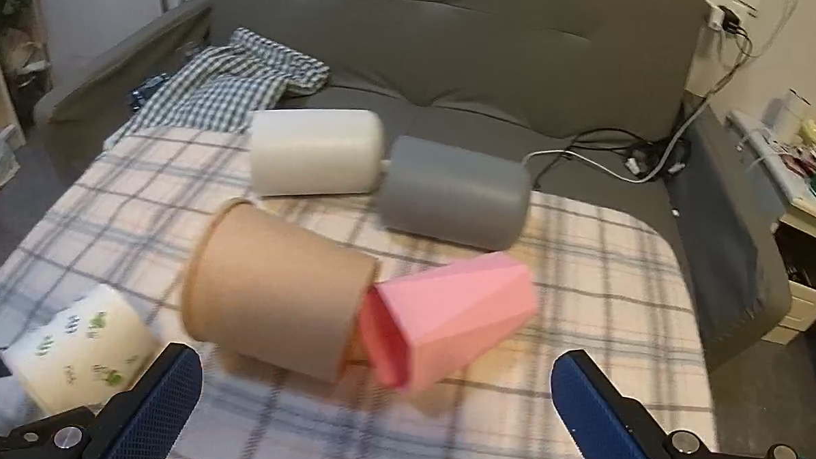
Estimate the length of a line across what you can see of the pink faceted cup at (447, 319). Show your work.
True size: about 5.8 cm
Edges: (434, 268), (461, 369)
Size in pixels = sqrt((461 - 434)^2 + (369 - 268)^2) = 105 px
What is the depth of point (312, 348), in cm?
19.5
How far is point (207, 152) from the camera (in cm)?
39.5
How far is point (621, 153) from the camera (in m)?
0.82
